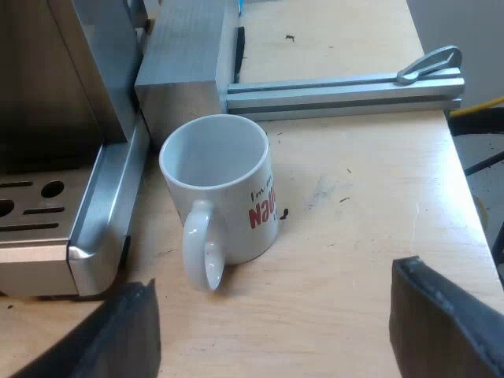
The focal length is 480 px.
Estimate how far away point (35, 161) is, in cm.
42.3
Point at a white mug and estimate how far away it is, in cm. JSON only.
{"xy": [221, 198], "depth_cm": 33.3}
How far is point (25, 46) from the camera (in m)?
0.368
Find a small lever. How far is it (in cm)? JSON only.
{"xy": [429, 64], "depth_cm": 48.5}
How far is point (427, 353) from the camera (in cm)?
9.5
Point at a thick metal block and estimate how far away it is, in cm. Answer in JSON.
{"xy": [178, 56], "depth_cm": 47.1}
